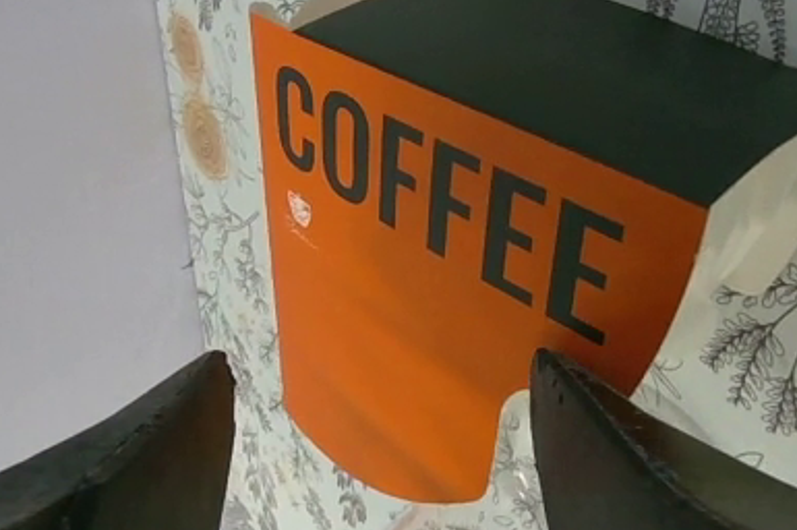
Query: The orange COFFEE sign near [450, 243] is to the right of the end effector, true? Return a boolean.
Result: true
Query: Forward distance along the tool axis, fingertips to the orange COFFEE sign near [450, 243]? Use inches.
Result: 0.9 in in the pointing direction.
